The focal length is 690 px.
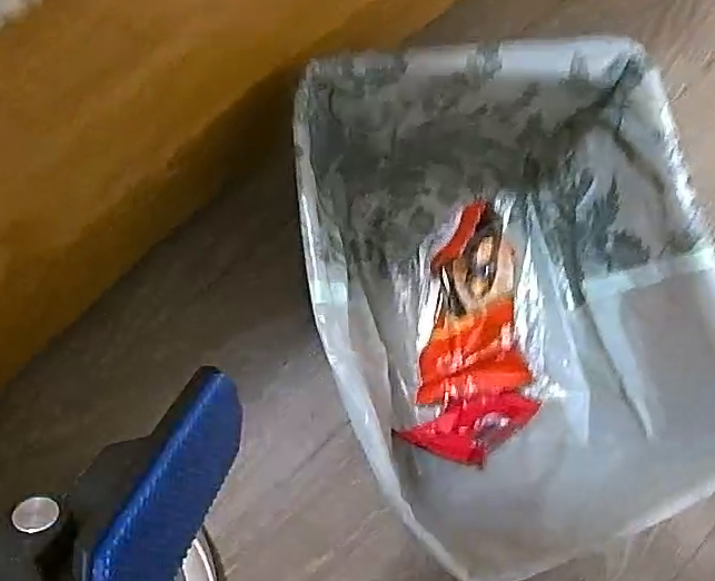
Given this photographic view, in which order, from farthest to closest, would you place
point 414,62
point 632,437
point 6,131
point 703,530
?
point 703,530 > point 632,437 > point 414,62 > point 6,131

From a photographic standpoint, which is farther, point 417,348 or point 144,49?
point 417,348

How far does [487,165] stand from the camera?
0.455 meters

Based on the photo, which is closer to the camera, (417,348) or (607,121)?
(607,121)

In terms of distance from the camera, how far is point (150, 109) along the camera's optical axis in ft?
0.944

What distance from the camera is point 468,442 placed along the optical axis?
1.466ft

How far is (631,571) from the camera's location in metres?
0.484

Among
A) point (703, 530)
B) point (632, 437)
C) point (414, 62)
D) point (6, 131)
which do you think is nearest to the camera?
point (6, 131)

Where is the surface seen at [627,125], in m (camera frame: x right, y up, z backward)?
(0.150, 0.091, -0.352)

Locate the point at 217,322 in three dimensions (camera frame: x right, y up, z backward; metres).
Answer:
(-0.102, -0.024, -0.493)

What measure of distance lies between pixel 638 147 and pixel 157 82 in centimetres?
25.2

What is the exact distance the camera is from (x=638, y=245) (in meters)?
0.364

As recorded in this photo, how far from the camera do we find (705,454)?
1.101ft

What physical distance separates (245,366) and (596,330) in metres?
0.246

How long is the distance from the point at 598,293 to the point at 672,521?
0.754 feet

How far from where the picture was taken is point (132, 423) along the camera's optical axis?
0.476m

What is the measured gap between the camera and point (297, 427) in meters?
0.485

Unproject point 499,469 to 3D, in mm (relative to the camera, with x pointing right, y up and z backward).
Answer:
(90, -119, -435)

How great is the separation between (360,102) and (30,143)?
0.180 metres

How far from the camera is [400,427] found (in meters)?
0.454

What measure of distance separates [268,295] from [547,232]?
0.673 ft

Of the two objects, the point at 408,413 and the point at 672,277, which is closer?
the point at 672,277

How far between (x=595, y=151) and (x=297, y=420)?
0.900 feet
